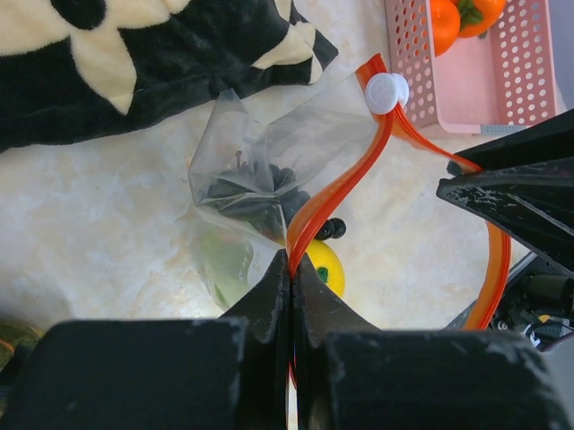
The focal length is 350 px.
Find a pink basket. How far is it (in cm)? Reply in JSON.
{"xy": [491, 85], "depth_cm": 52.8}
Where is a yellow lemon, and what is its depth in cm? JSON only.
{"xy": [326, 262], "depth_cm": 27.9}
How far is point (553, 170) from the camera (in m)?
0.142
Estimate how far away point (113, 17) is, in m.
0.222
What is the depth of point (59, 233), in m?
0.327
